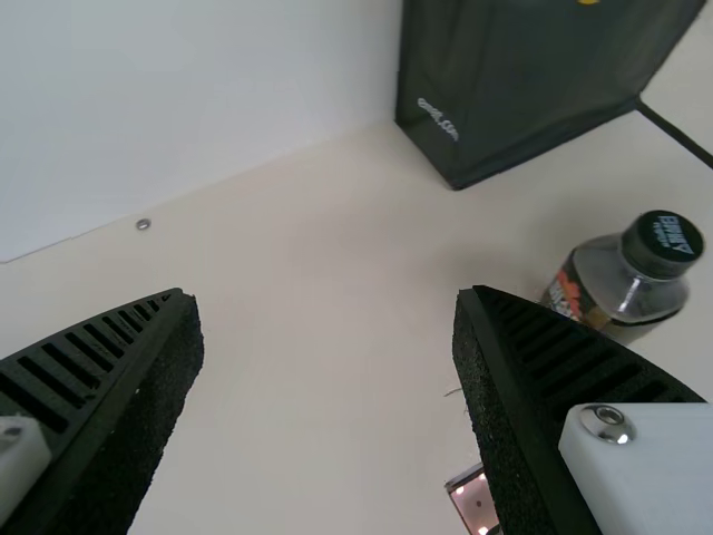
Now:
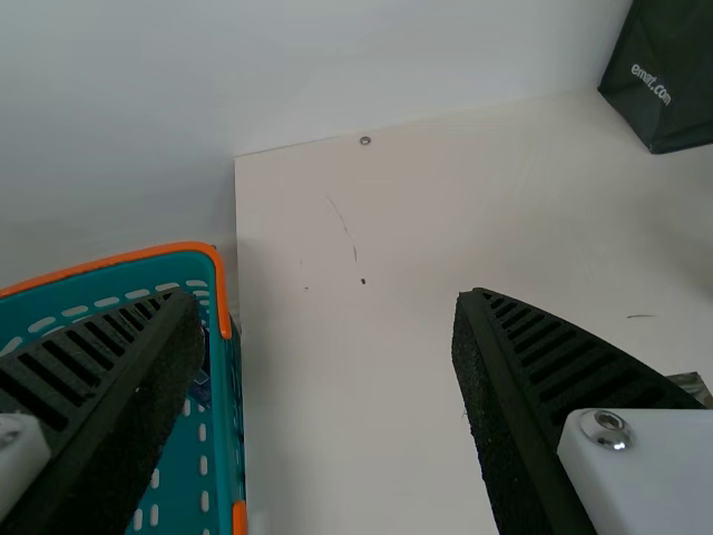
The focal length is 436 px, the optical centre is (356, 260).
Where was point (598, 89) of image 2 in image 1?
[394, 120]
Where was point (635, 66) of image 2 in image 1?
[421, 99]
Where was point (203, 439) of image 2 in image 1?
out of view
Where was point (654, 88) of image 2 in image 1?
[441, 123]
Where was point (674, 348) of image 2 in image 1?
hidden
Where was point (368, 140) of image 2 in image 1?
[146, 224]
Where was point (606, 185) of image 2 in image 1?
[413, 235]
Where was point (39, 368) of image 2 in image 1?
on the gripper
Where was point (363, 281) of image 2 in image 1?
hidden
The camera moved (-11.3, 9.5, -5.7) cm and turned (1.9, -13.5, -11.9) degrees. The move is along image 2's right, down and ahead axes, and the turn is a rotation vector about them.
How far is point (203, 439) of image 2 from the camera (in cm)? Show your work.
Match in image 1: out of view, so can't triangulate
Estimated depth: about 36.3 cm
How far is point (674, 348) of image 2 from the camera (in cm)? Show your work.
Match in image 1: hidden, so can't triangulate
Estimated depth: about 37.2 cm
